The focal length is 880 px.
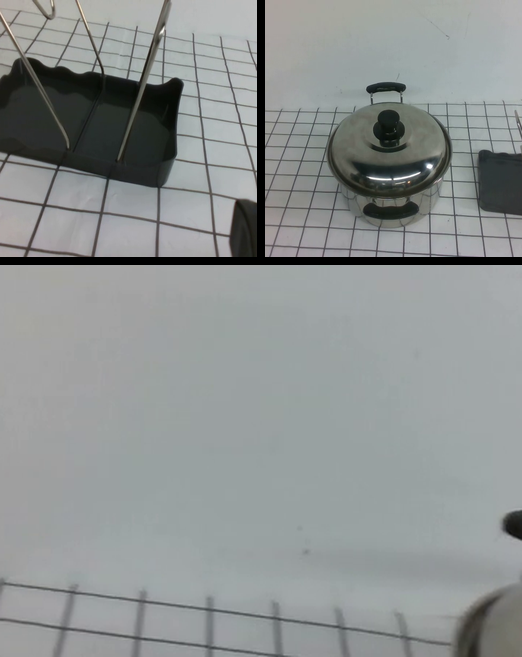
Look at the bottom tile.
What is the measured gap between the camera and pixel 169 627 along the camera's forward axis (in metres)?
0.62

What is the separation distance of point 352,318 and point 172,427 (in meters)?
0.14

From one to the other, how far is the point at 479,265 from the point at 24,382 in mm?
292

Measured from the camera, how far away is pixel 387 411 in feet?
1.95

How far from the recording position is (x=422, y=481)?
625 mm

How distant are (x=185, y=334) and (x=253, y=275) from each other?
0.181ft

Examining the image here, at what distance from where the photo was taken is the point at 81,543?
24.28 inches

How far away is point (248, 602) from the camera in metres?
0.66

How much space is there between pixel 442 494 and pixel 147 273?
259 mm

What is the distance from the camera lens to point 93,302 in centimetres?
53.7

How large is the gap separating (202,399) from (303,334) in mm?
77

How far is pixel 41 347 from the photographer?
545 mm

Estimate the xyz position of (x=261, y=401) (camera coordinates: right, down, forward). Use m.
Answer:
(0.000, -0.039, 0.580)

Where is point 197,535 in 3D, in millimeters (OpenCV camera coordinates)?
(-46, 53, 626)

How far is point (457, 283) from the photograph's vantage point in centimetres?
56.1

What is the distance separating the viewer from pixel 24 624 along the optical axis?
59.2 cm

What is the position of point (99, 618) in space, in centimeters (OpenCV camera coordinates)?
(-11.2, 10.9, 61.3)

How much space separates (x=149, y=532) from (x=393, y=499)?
0.17 metres
